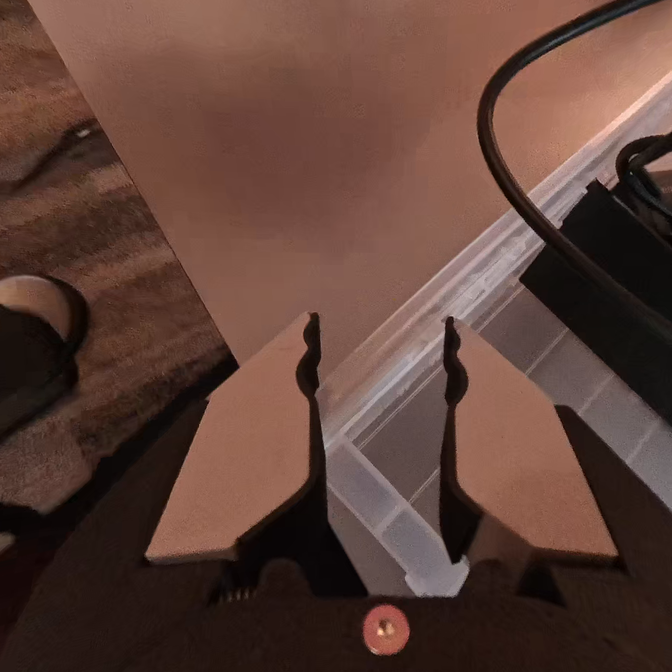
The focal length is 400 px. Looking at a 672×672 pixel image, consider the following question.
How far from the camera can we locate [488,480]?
70mm

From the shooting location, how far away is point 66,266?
1051 mm

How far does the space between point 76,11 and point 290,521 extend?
33.4 cm

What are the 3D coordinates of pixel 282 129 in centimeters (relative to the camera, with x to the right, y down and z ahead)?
(-2.8, -12.1, 25.0)

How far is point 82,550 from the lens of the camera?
0.066 metres

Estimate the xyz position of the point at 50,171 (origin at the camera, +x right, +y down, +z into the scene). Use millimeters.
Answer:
(-698, -405, 1134)

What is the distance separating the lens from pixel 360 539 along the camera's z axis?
17.6 centimetres

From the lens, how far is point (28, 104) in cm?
119.8

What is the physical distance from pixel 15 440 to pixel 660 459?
111.9cm

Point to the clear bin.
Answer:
[371, 487]

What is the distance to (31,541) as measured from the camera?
34.2cm

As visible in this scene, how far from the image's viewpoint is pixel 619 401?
0.200 m

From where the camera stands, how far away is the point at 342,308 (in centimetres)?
21.4
